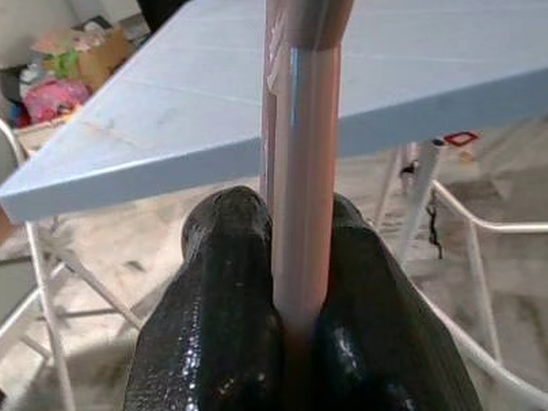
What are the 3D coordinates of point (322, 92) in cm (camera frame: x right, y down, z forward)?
(0.5, -1.2, 6.0)

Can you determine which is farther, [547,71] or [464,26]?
[464,26]

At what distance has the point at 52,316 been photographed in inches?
43.84

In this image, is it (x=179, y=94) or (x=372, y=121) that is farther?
(x=179, y=94)

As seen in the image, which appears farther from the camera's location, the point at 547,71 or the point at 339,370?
the point at 547,71

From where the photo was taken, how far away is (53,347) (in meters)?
1.114

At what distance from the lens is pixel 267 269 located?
68mm

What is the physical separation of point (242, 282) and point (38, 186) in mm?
650

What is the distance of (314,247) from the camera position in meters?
0.063

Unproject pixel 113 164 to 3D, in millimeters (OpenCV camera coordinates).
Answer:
(-184, -47, 617)

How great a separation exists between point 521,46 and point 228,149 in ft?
0.940

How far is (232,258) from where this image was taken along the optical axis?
0.068 metres

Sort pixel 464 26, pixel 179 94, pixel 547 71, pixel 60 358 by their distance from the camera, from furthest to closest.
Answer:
pixel 60 358 > pixel 179 94 > pixel 464 26 > pixel 547 71

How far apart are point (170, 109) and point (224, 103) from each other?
0.315ft

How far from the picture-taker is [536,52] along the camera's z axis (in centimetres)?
48.0

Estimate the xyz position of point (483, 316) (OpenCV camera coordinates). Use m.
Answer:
(0.380, 0.202, 1.027)

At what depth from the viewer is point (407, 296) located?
0.067 m

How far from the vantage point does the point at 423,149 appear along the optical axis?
756mm

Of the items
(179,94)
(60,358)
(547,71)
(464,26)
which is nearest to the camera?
(547,71)

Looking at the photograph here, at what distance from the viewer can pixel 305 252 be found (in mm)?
63

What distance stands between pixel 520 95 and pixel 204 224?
17.97 inches
